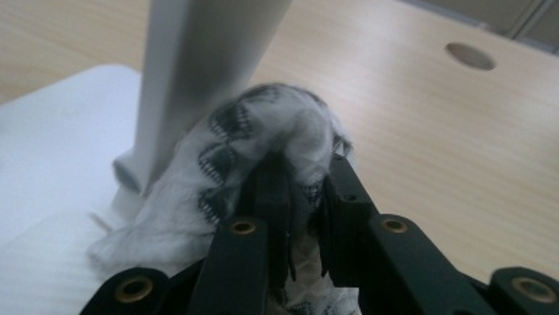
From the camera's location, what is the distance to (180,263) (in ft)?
0.267

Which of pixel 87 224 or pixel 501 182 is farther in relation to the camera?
pixel 501 182

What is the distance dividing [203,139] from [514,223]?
7.31 inches

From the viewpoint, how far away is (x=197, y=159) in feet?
0.282

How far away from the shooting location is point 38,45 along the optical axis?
0.204 meters

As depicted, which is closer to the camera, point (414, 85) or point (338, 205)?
point (338, 205)

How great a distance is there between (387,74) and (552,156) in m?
0.131

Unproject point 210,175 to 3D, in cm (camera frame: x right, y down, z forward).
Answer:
(-1.9, 0.5, 8.5)

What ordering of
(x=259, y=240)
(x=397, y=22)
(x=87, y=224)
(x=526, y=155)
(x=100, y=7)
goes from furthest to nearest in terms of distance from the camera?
(x=397, y=22) → (x=100, y=7) → (x=526, y=155) → (x=87, y=224) → (x=259, y=240)

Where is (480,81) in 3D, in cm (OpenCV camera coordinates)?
(17.9, -6.8, 28.4)

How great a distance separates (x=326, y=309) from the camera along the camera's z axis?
0.091m

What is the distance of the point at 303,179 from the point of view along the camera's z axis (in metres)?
0.086

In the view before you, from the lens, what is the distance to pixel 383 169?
0.188 metres

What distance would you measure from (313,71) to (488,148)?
0.136m

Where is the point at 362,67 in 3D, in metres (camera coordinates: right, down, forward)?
(0.069, -0.075, 0.261)

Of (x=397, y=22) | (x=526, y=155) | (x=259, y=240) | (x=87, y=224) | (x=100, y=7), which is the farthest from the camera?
(x=397, y=22)

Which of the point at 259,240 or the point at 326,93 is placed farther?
the point at 326,93

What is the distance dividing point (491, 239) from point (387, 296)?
14.5 centimetres

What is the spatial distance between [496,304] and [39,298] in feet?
0.396

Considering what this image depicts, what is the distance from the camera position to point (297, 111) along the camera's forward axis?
0.278 feet

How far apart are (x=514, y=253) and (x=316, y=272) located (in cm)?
13.8

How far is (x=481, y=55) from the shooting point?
322 millimetres

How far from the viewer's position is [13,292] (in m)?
0.096
